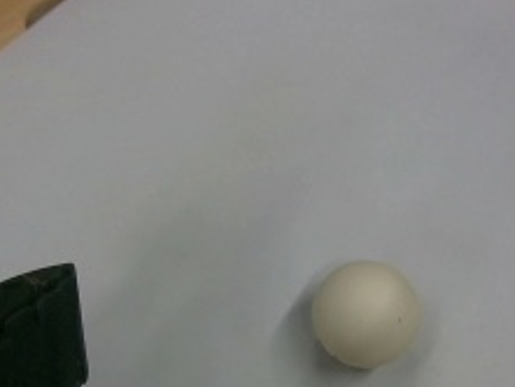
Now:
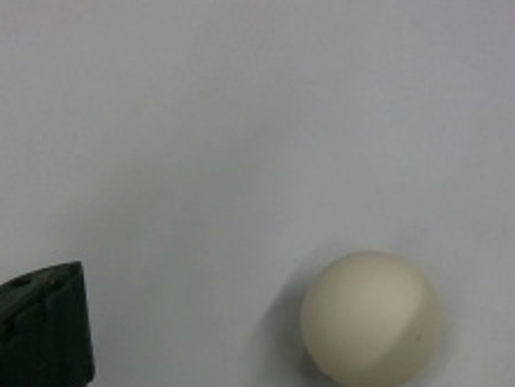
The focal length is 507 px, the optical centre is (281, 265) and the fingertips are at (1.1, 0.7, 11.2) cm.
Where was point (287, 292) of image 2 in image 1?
[300, 301]
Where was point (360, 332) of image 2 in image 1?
[354, 317]
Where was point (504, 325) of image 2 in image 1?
[481, 323]
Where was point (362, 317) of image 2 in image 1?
[355, 307]
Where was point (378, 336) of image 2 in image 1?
[368, 320]
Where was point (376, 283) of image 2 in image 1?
[366, 282]
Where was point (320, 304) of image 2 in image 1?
[323, 302]
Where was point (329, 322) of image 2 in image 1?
[330, 314]
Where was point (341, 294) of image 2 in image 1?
[338, 292]
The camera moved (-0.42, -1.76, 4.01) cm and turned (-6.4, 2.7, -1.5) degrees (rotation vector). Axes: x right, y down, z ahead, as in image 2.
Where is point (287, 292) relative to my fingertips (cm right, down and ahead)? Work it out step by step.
Same point in image 1: (300, 301)
Lens distortion: small
With the camera's turn undone = (300, 301) rotated by (6.4, -2.7, 1.5) degrees = (276, 244)
Disparity in y = 244 - 292 = -48 px
Pixels from centre = 244 - 265 = -21 px
Depth = (focal length * move down - pixels from centre * move ahead) / disparity = (507 * (-1.76) - (-21) * 4.01) / (-48) = (-892.32 - (-84.21)) / (-48) = -808.11 / (-48) = 16.8 cm
Right of the camera = (x - centre x) * depth / focal length = (287 - 281) * 16.8 / 507 = 0.2 cm
Down from the camera = (y - centre y) * depth / focal length = (292 - 265) * 16.8 / 507 = 0.9 cm
From the fingertips = (right, down, depth) - fingertips = (0.2, 0.9, 16.8) - (1.1, 0.7, 11.2) = (-0.9, 0.2, 5.6) cm
Would closing now pinch that exact spot? no
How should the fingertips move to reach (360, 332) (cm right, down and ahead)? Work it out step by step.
Same point in image 1: (354, 317)
Lens distortion: small
With the camera's turn undone = (354, 317) rotated by (6.4, -2.7, 1.5) degrees = (329, 262)
Disparity in y = 262 - 332 = -70 px
Pixels from centre = 262 - 265 = -3 px
Depth = (focal length * move down - pixels from centre * move ahead) / disparity = (507 * (-1.76) - (-3) * 4.01) / (-70) = (-892.32 - (-12.03)) / (-70) = -880.29 / (-70) = 12.6 cm
Right of the camera = (x - centre x) * depth / focal length = (360 - 281) * 12.6 / 507 = 2.0 cm
Down from the camera = (y - centre y) * depth / focal length = (332 - 265) * 12.6 / 507 = 1.7 cm
From the fingertips = (right, down, depth) - fingertips = (2.0, 1.7, 12.6) - (1.1, 0.7, 11.2) = (0.9, 1.0, 1.4) cm
Would closing now pinch that exact spot? maybe
